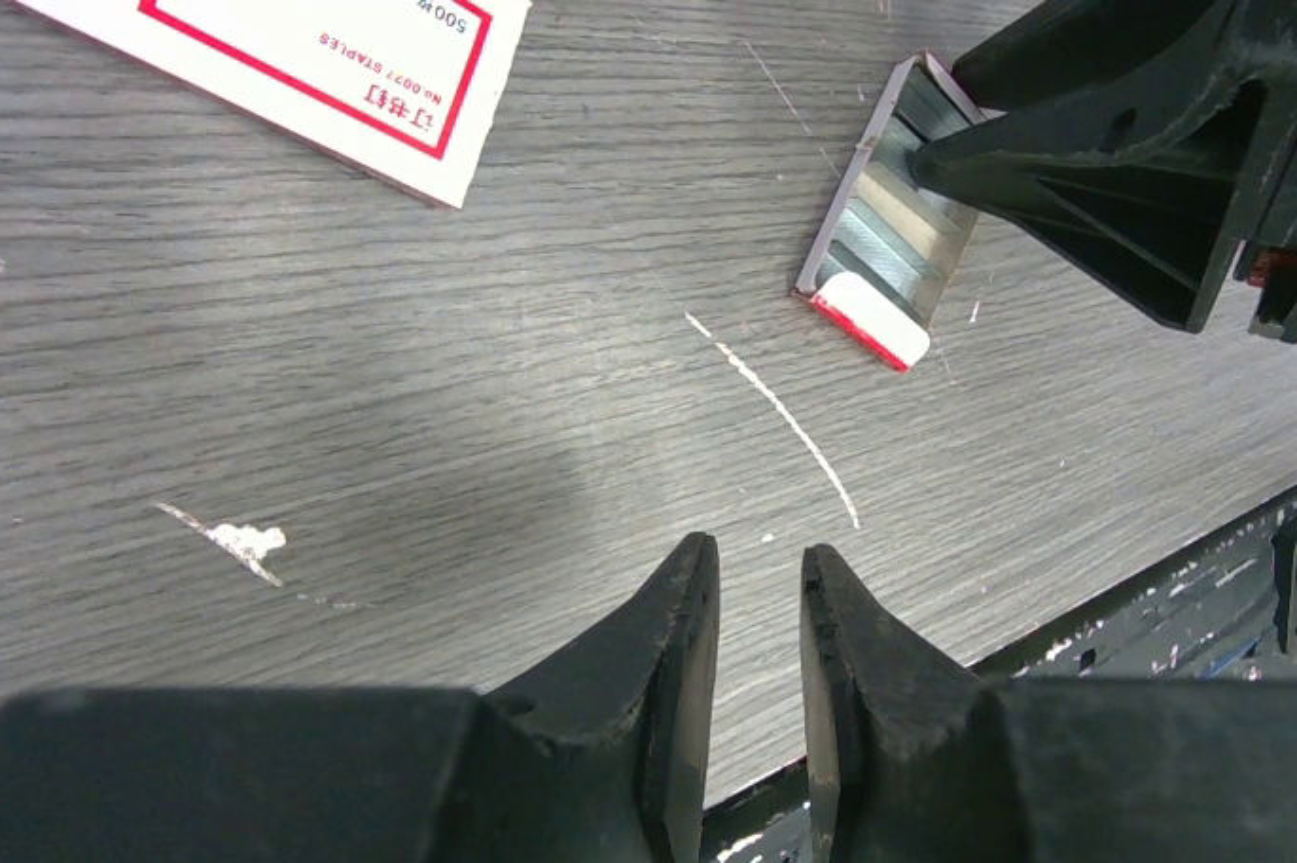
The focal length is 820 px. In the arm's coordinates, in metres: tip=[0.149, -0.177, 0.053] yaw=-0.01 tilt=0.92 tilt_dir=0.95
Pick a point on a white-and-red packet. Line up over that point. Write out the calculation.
White-and-red packet: at (373, 74)
Spot straight below the gripper: (633, 511)
Offset right in the picture: about -0.052 m
Offset up in the picture: about 0.081 m
Picture right, in the arm's axes = (cos(yaw), sin(yaw)) = (cos(-0.01), sin(-0.01)) = (1.000, -0.010)
Picture up, in the arm's axes = (-sin(yaw), cos(yaw)) = (0.010, 1.000)
Move = offset right * picture right + offset up * picture up = -0.052 * (1.000, -0.010) + 0.081 * (0.010, 1.000) = (-0.051, 0.082) m
Target = tip + move = (0.149, -0.177) + (-0.051, 0.082) = (0.098, -0.095) m
Distance to move = sqrt((-0.051)^2 + 0.082^2) = 0.097 m
Already lined up (within 0.02 m)? 0.097 >= 0.02, so no
